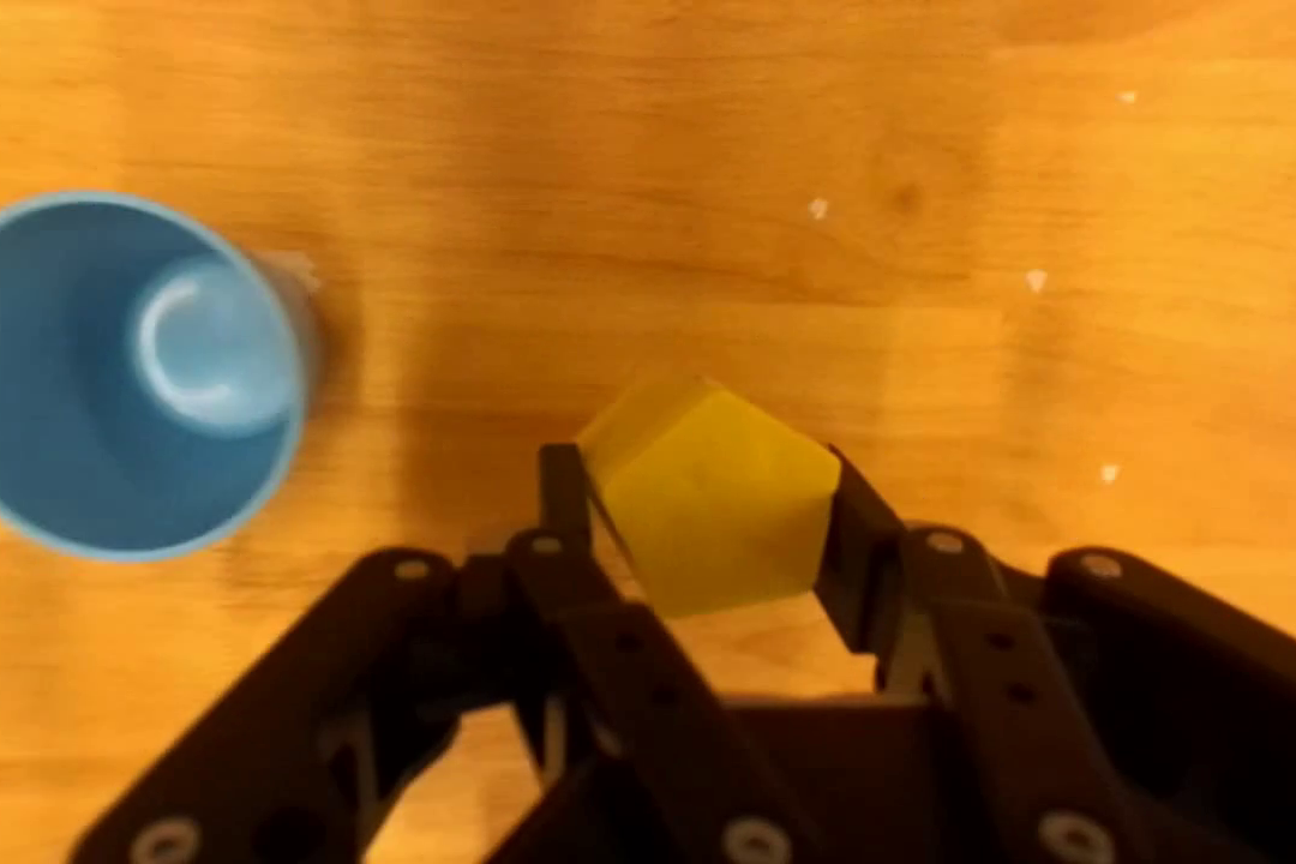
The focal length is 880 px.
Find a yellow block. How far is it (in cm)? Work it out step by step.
Position in the image: (717, 484)
Endpoints: (606, 512), (839, 463)
Apparent size = √((839 - 606)² + (512 - 463)²) = 238 px
True size ≈ 4.1 cm
Distance = focal length · true size / apparent size = 880 · 4.1 / 238 = 15.2 cm
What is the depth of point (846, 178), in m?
0.272
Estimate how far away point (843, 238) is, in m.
0.275
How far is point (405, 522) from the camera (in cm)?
28.7
